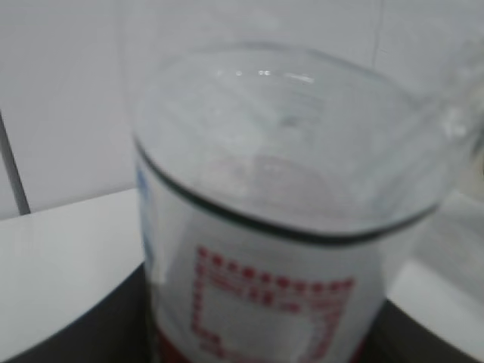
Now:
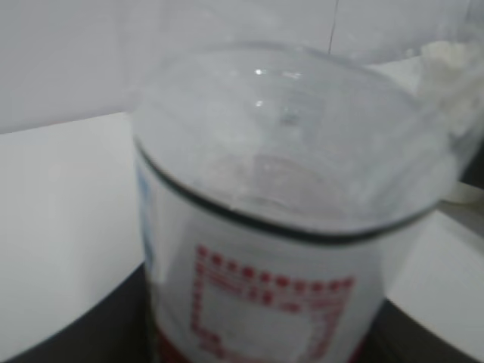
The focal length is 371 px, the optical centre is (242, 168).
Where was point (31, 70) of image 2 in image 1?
[96, 147]
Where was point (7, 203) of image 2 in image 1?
[76, 277]
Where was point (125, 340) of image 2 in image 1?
on the gripper
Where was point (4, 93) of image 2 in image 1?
[72, 168]
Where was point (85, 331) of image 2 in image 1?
on the gripper
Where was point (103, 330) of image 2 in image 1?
on the gripper
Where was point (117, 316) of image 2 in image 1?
on the gripper
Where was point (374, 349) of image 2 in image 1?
on the gripper
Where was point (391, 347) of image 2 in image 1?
on the gripper
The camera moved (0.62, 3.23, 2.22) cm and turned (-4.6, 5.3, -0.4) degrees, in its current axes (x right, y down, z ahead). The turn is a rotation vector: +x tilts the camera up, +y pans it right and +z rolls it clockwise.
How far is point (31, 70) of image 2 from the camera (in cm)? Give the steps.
Same point in image 1: (96, 147)
Lens distortion: small
Corrected for the turn = (96, 147) rotated by (4.6, -5.3, 0.4) degrees = (54, 114)
Disparity in y = 114 - 70 = 44 px
Pixels from centre = 114 - 168 = -54 px
Depth = (focal length * move down - pixels from centre * move ahead) / disparity = (371 * 3.23 - (-54) * 2.22) / 44 = (1198.33 - (-119.88)) / 44 = 1318.21 / 44 = 30.0 cm
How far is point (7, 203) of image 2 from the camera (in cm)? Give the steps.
Same point in image 1: (76, 277)
Lens distortion: small
Corrected for the turn = (76, 277) rotated by (4.6, -5.3, 0.4) degrees = (36, 248)
Disparity in y = 248 - 203 = 45 px
Pixels from centre = 248 - 168 = 80 px
Depth = (focal length * move down - pixels from centre * move ahead) / disparity = (371 * 3.23 - 80 * 2.22) / 45 = (1198.33 - 177.6) / 45 = 1020.73 / 45 = 22.7 cm
